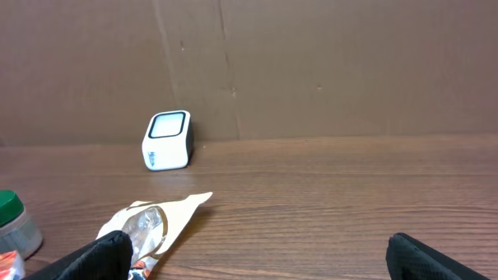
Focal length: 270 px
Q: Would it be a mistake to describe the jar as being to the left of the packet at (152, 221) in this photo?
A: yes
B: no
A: B
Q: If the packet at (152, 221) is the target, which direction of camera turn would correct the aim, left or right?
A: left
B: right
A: A
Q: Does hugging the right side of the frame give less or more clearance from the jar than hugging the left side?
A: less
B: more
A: B
